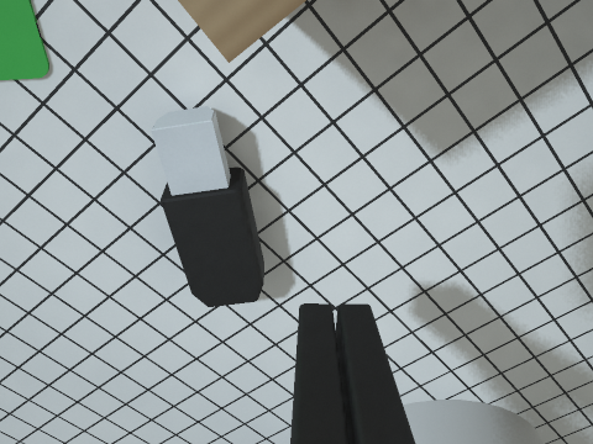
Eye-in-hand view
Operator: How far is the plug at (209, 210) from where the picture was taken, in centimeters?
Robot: 11.6 cm
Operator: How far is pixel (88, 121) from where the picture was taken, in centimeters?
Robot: 11.6 cm
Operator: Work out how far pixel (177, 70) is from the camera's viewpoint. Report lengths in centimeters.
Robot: 11.0 cm
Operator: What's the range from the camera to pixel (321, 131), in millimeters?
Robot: 119 mm
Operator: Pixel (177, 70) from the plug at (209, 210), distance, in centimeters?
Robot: 3.2 cm
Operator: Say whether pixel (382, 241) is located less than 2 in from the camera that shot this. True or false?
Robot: false
